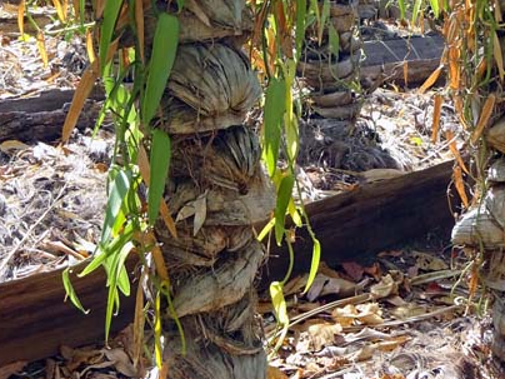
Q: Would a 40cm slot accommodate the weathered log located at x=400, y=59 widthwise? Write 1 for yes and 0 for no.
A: 1
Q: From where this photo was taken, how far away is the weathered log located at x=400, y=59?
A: Roughly 458.6cm
